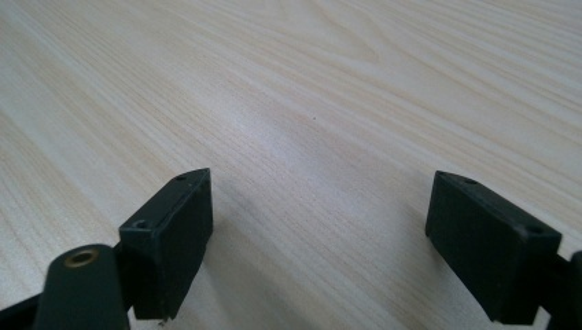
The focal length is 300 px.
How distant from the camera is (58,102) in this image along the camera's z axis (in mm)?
134

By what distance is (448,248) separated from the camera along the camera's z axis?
0.079 m

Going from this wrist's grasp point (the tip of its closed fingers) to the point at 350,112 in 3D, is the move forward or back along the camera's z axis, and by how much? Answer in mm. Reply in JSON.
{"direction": "forward", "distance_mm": 19}

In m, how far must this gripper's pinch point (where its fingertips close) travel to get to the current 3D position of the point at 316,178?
0.004

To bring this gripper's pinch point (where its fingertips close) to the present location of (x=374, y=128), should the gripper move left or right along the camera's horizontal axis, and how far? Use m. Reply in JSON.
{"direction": "right", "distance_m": 0.027}

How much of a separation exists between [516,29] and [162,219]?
19.6 cm

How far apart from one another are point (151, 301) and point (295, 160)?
7.2 centimetres

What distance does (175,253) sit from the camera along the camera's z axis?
66mm

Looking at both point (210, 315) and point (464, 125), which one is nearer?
point (210, 315)

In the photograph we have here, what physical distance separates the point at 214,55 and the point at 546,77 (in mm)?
161

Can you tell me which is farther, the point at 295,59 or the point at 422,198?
the point at 295,59

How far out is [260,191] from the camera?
11.3 centimetres

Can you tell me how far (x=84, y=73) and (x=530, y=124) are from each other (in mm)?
205

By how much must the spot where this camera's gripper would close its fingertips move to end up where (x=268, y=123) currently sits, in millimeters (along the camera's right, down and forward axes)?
(-18, -24, 16)

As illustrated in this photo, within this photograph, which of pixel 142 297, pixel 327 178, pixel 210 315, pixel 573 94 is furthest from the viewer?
pixel 573 94

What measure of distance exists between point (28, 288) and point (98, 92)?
8.4cm

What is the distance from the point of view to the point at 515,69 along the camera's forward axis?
0.144 m

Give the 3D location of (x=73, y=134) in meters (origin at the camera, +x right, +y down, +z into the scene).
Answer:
(-0.092, -0.013, 0.126)

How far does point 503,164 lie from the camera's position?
0.118 metres

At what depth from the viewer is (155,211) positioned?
6.5cm

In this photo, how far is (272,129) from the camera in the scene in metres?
0.127

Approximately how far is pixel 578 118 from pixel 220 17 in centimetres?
17.9

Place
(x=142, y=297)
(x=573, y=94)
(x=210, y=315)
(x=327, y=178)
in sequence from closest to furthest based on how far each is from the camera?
(x=142, y=297) → (x=210, y=315) → (x=327, y=178) → (x=573, y=94)

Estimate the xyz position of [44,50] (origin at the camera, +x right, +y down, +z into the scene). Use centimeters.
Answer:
(-12.6, -5.9, 15.2)

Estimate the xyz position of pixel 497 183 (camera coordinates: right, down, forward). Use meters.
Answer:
(0.079, 0.007, 0.114)

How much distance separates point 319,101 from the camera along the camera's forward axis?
0.134m

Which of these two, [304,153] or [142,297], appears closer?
[142,297]
